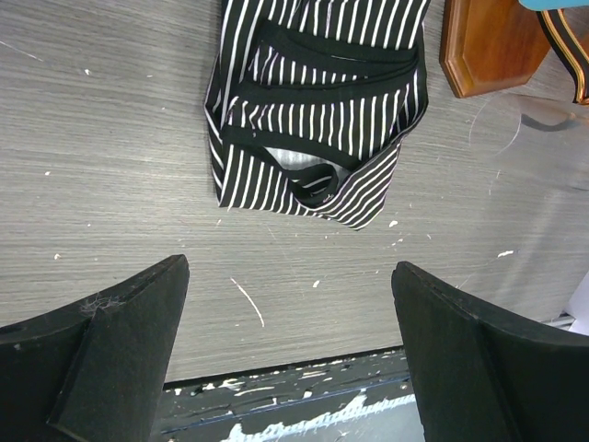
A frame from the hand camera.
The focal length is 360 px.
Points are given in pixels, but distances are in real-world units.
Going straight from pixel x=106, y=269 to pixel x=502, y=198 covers 0.45 m.
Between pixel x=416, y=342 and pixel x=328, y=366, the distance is 0.37 m.
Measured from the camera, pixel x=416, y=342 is 0.12 m away.
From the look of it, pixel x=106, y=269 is 0.29 m from the camera.
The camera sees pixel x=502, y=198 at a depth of 0.45 m.
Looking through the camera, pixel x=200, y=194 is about 0.29 m away.
